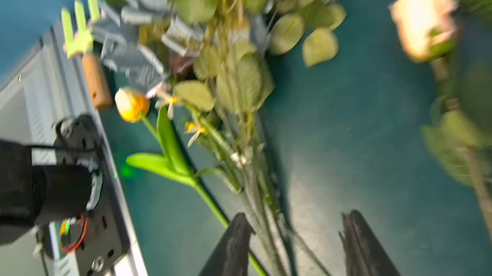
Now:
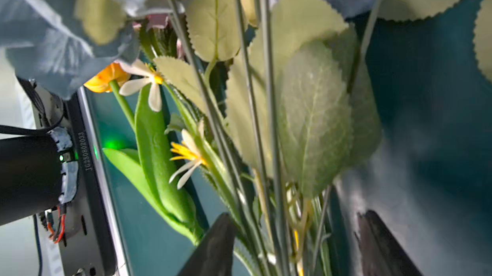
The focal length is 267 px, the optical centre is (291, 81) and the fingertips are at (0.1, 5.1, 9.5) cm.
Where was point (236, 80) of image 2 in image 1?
[221, 76]
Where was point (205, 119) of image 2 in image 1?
[202, 111]
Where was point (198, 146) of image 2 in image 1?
[199, 122]
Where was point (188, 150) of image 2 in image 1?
[193, 124]
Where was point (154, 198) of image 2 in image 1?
[169, 167]
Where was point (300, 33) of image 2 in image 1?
[242, 52]
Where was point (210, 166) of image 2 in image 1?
[206, 131]
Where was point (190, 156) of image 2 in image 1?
[194, 128]
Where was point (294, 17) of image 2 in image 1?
[239, 47]
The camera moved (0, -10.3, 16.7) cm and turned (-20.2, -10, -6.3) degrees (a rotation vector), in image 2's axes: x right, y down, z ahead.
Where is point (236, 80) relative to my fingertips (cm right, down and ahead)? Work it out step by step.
In image 1: (221, 76)
Lens distortion: small
Without the rotation = (221, 76) rotated by (20.2, 10, 6.3) degrees = (272, -27)
Disparity in y = -27 - 80 = -107 px
Pixels from centre = -27 - 81 = -108 px
Depth = (focal length * move down - pixels from centre * move ahead) / disparity = (267 * (-10.3) - (-108) * 16.7) / (-107) = (-2750.1 - (-1803.6)) / (-107) = -946.5 / (-107) = 8.8 cm
Right of the camera = (x - centre x) * depth / focal length = (236 - 291) * 8.8 / 267 = -1.8 cm
Down from the camera = (y - centre y) * depth / focal length = (80 - 81) * 8.8 / 267 = 0.0 cm
From the fingertips = (right, down, depth) - fingertips = (-1.8, 0.0, 8.8) - (0.1, 5.1, 9.5) = (-1.9, -5.1, -0.7) cm
Between the fingers? no
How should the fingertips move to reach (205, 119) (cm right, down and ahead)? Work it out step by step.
In image 1: (202, 111)
Lens distortion: small
Without the rotation = (202, 111) rotated by (20.2, 10, 6.3) degrees = (253, 9)
Disparity in y = 9 - 119 = -110 px
Pixels from centre = 9 - 81 = -72 px
Depth = (focal length * move down - pixels from centre * move ahead) / disparity = (267 * (-10.3) - (-72) * 16.7) / (-110) = (-2750.1 - (-1202.4)) / (-110) = -1547.7 / (-110) = 14.1 cm
Right of the camera = (x - centre x) * depth / focal length = (205 - 291) * 14.1 / 267 = -4.5 cm
Down from the camera = (y - centre y) * depth / focal length = (119 - 81) * 14.1 / 267 = 2.0 cm
From the fingertips = (right, down, depth) - fingertips = (-4.5, 2.0, 14.1) - (0.1, 5.1, 9.5) = (-4.6, -3.1, 4.6) cm
Between the fingers? no
